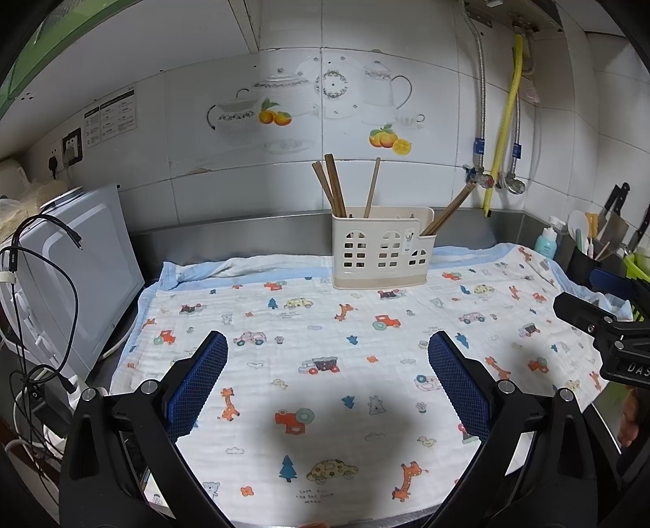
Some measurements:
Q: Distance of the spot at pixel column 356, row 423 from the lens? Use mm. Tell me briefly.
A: It's roughly 242mm from the lens.
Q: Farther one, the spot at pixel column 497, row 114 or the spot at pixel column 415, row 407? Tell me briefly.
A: The spot at pixel column 497, row 114, by depth.
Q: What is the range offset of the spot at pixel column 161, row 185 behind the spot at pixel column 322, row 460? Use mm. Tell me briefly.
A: It's 243mm farther away.
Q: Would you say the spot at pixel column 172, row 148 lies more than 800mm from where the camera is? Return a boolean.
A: False
